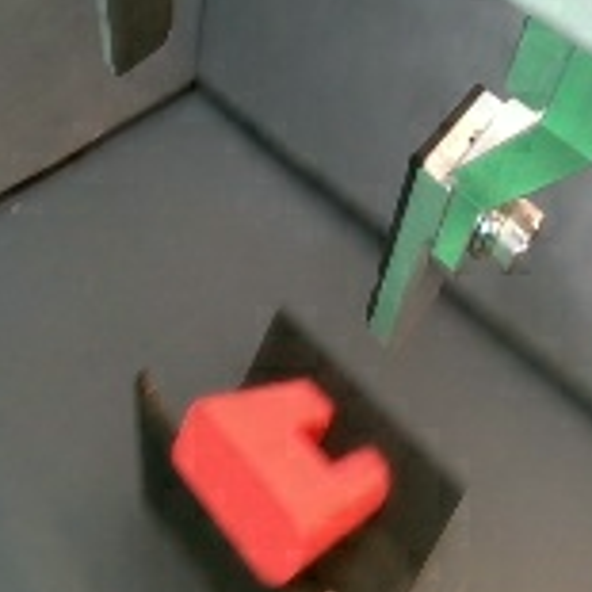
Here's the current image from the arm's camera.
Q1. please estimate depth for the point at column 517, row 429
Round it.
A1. 15 inches.

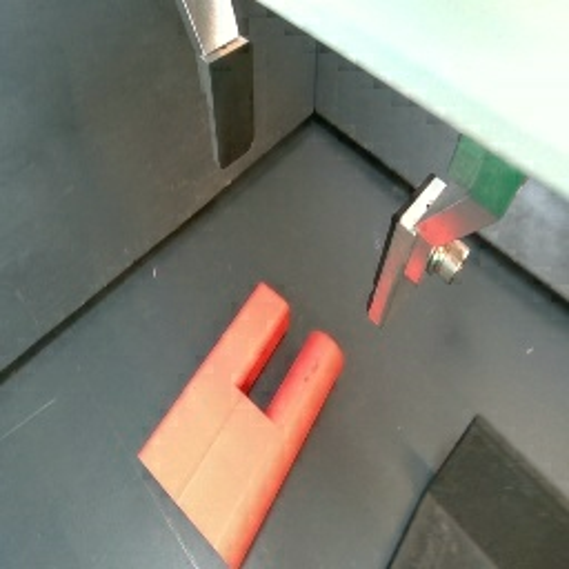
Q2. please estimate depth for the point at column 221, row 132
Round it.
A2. 6 inches.

